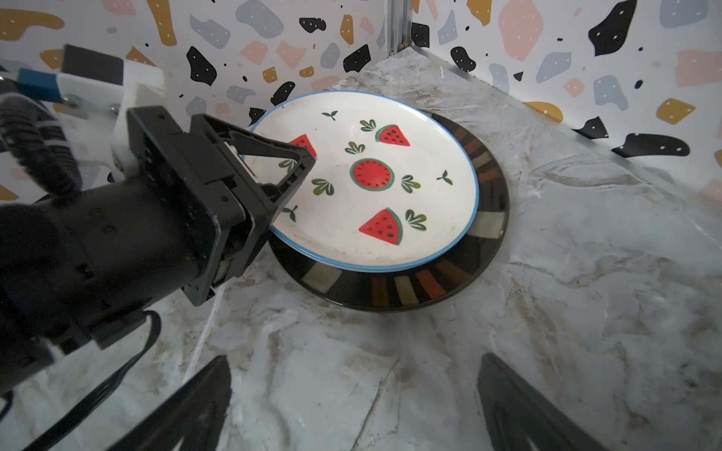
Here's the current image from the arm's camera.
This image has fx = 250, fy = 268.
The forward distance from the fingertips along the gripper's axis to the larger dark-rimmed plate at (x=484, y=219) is 0.129 m.
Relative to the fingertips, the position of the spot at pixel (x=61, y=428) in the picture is lower.
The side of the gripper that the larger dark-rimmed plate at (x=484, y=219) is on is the right.
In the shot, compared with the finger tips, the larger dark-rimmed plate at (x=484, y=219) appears higher.
